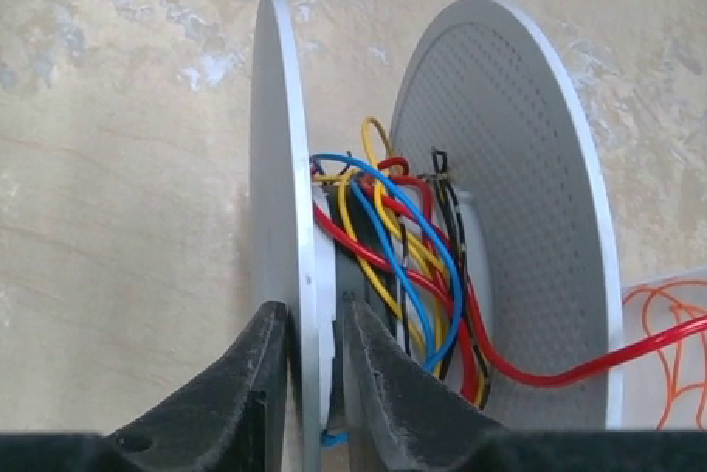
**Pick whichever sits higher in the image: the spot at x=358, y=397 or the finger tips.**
In the image, the finger tips appear higher than the spot at x=358, y=397.

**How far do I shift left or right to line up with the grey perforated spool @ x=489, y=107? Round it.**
5 cm right, more or less.

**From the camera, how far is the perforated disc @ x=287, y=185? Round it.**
Close to 14 cm.

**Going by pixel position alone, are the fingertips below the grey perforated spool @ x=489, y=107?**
Yes.

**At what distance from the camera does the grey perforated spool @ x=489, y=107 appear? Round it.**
20 cm or so.

